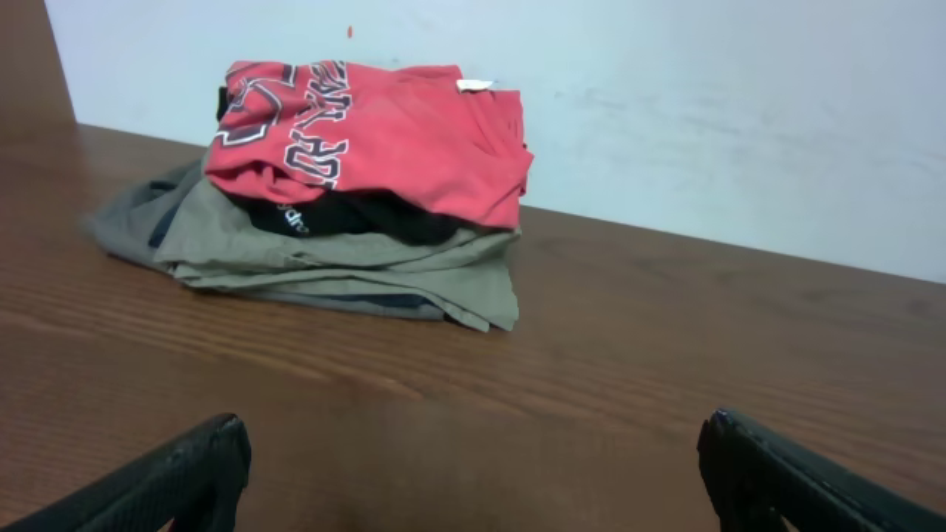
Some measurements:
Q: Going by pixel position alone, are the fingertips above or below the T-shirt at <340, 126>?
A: below
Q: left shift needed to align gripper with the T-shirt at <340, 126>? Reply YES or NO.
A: YES
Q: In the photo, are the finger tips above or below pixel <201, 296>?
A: below
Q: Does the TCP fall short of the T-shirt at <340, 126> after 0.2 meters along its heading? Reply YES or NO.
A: YES
